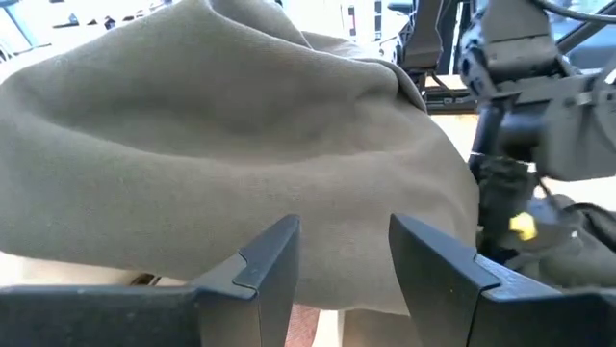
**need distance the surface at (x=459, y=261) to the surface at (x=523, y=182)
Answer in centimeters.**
Best guess: 21.1 cm.

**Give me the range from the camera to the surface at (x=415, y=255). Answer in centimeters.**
8.3 cm or so.

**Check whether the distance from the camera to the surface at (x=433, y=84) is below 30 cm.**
No

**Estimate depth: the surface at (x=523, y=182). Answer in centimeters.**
Looks like 23.5 cm.

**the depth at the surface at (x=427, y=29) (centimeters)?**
Depth: 52.2 cm.

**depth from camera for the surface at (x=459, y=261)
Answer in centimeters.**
6.8 cm.

